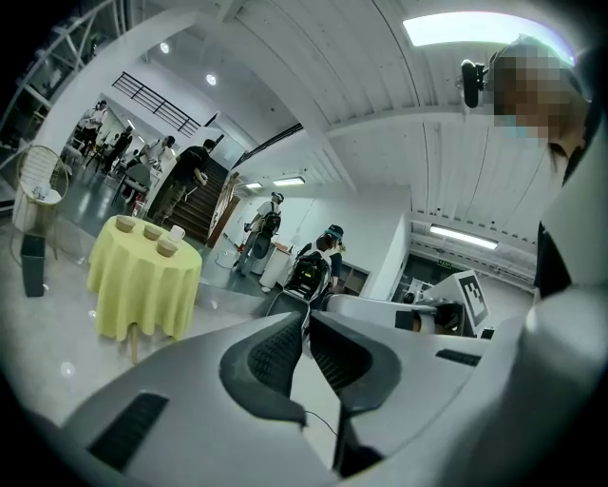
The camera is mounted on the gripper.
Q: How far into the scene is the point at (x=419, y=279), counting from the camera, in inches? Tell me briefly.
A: The depth of the point at (x=419, y=279) is 130.8 in.
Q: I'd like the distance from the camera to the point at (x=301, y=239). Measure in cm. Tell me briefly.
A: From where the picture was taken, the point at (x=301, y=239) is about 292.9 cm away.
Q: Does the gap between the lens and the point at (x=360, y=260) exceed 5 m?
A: No.
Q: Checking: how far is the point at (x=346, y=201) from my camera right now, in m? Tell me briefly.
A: From the viewpoint of this photo, the point at (x=346, y=201) is 2.619 m away.
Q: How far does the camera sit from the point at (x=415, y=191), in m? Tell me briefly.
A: The z-distance from the camera to the point at (x=415, y=191) is 1.952 m.
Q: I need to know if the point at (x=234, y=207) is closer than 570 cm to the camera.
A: Yes.
